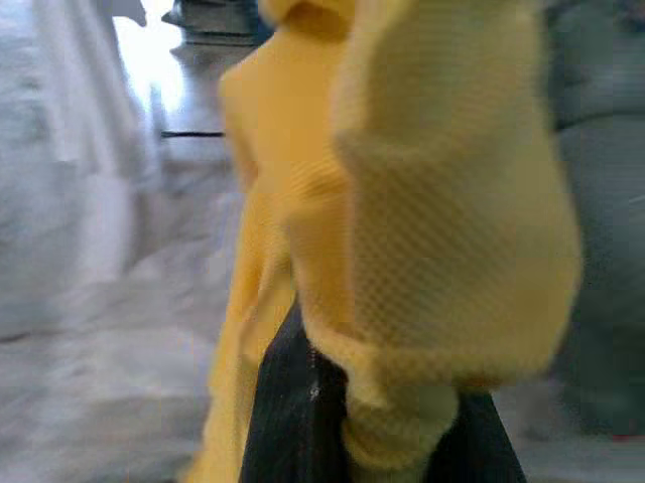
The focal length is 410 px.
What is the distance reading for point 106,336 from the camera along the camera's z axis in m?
0.83

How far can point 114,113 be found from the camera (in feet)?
2.69

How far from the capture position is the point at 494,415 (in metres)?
0.06

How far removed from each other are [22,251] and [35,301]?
0.15 m

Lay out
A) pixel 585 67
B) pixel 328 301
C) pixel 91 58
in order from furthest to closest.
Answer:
pixel 585 67, pixel 91 58, pixel 328 301

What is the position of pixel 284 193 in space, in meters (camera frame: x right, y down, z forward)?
(-0.007, -0.008, 0.069)

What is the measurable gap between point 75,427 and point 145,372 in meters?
0.15

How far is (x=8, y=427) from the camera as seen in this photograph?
74.5 cm

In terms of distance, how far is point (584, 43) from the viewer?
2.851ft

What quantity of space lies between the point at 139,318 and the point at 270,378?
90.3 centimetres

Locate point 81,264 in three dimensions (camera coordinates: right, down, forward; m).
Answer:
(-0.563, 0.054, 0.933)

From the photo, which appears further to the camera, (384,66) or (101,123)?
(101,123)

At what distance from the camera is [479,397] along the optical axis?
0.205ft

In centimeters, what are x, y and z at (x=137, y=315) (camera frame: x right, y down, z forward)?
(-40.2, 16.1, 86.9)

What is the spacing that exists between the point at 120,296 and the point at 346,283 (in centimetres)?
95.5

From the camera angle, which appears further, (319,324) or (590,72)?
(590,72)

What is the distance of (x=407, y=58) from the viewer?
6.2cm

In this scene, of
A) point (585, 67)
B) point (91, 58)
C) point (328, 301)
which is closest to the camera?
point (328, 301)

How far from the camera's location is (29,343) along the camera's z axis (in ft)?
2.67

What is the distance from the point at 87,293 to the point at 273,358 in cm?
97.6

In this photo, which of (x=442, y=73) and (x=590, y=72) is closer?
(x=442, y=73)

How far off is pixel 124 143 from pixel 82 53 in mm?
248

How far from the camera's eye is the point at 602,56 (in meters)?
0.86
